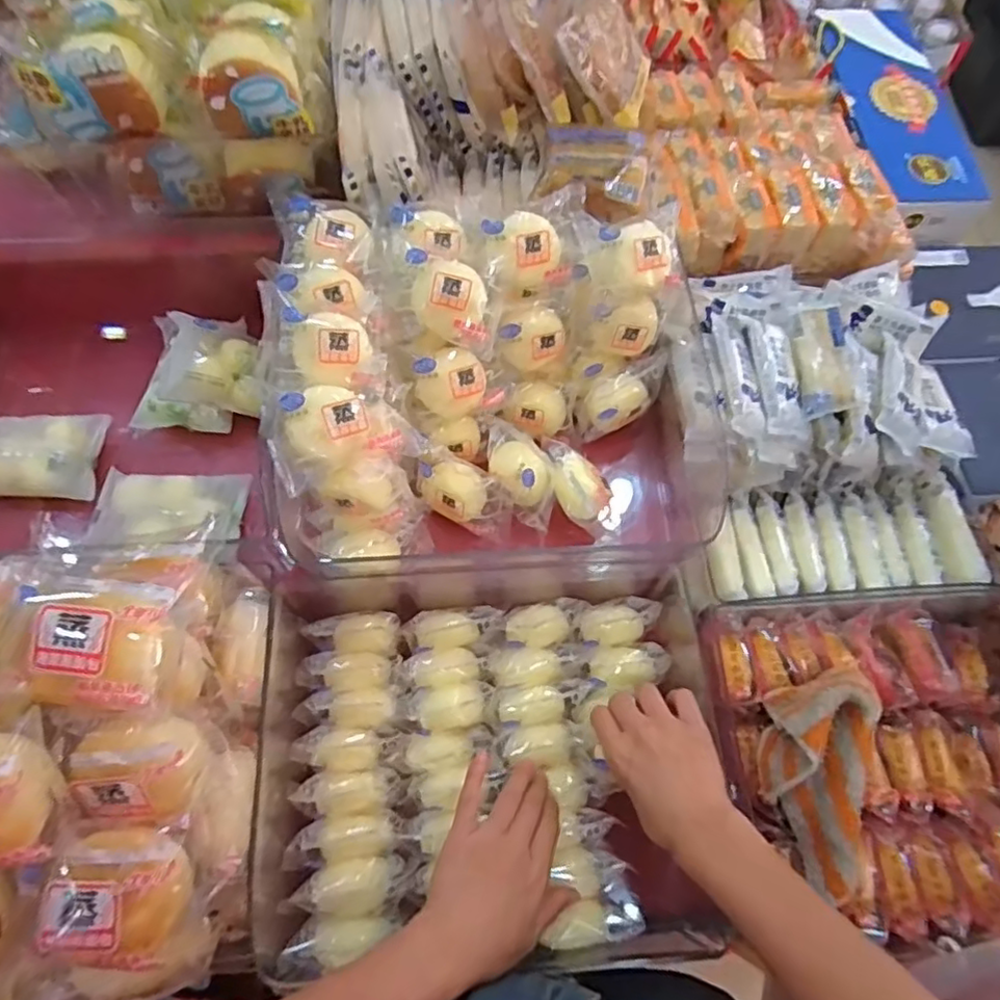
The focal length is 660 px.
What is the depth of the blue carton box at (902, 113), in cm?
84.7
